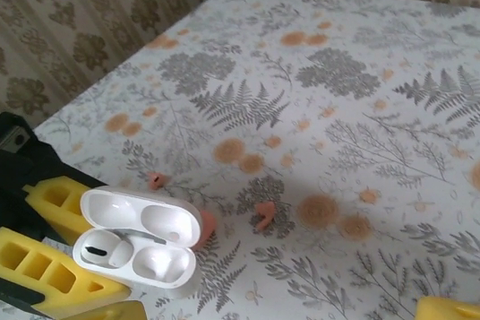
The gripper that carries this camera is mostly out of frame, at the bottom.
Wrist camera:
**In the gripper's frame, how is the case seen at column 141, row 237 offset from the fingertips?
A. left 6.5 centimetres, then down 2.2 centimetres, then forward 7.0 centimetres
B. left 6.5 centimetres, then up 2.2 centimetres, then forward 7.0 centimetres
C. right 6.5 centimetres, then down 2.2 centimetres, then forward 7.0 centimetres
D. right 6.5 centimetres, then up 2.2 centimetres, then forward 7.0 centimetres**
A

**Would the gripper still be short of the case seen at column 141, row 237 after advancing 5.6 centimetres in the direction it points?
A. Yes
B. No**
A

